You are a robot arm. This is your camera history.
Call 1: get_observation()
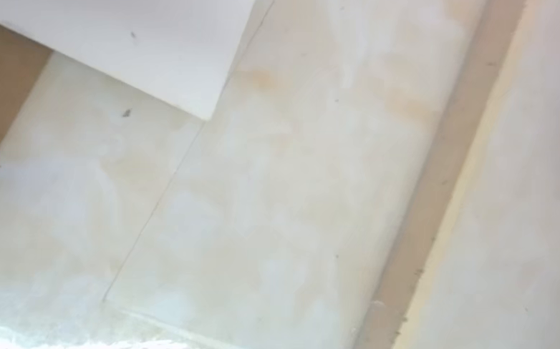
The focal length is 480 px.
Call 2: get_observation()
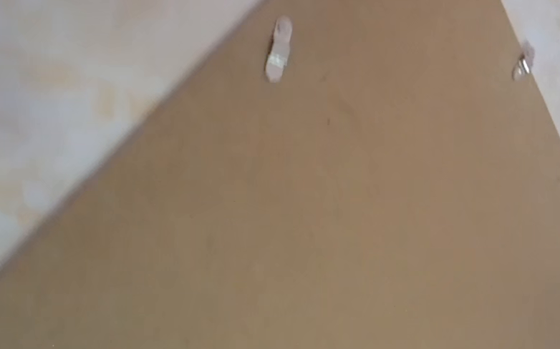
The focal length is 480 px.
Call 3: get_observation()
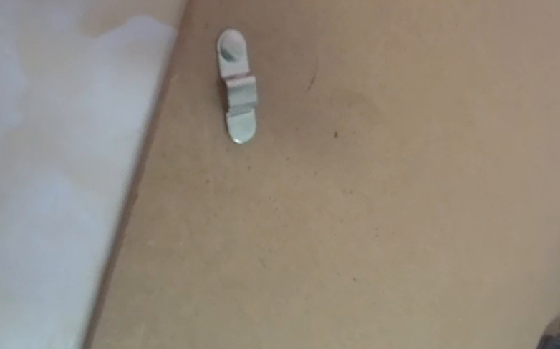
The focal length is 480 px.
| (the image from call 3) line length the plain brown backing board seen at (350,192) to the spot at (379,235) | 27 mm |
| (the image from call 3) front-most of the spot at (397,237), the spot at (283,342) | the spot at (283,342) |
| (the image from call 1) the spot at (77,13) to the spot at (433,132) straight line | 186 mm |
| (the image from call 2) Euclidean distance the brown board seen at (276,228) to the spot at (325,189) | 28 mm |
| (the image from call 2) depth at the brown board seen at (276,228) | 197 mm |
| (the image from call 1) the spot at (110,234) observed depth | 156 mm |
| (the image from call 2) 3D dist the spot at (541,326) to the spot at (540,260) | 42 mm |
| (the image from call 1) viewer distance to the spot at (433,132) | 255 mm |
